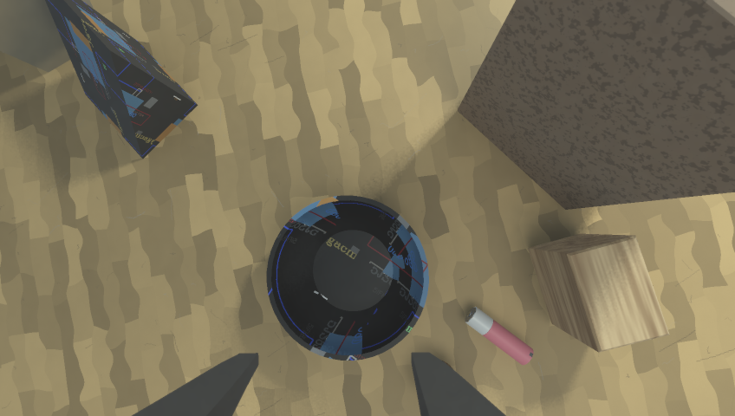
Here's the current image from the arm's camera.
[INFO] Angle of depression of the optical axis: 84 degrees
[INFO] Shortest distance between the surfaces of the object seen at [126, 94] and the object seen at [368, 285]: 13.5 cm
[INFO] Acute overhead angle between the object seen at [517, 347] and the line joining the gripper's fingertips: 37 degrees
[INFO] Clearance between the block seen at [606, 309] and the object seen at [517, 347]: 2.3 cm
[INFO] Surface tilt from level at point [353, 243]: 0 degrees
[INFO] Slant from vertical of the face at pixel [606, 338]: 90 degrees
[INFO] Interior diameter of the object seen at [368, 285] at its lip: 10.4 cm
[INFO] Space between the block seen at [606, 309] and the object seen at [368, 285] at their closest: 7.9 cm
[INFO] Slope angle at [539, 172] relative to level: 90 degrees
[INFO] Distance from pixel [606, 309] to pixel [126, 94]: 33.0 cm
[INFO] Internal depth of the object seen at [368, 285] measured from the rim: 3.6 cm
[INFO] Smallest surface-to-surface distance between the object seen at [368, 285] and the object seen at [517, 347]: 4.3 cm
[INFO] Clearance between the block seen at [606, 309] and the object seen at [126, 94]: 29.1 cm
